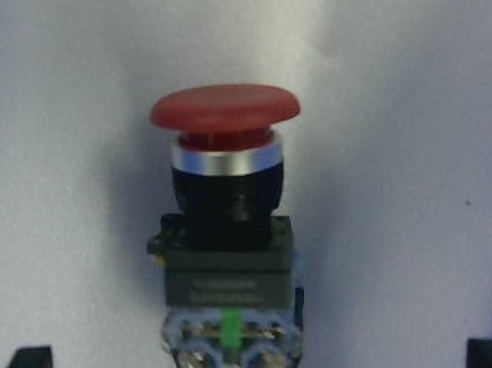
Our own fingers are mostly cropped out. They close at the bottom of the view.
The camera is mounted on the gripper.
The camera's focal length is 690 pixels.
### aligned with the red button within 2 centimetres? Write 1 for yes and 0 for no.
0

